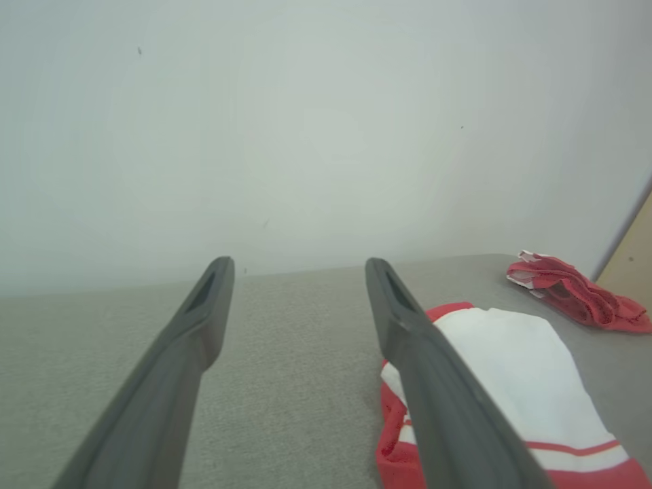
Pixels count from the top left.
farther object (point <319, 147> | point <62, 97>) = point <319, 147>
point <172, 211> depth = 0.471 metres
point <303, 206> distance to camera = 0.574 metres
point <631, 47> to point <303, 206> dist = 0.883 metres
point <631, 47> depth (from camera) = 0.796 metres
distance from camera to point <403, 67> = 0.544 metres
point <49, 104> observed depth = 0.345 metres
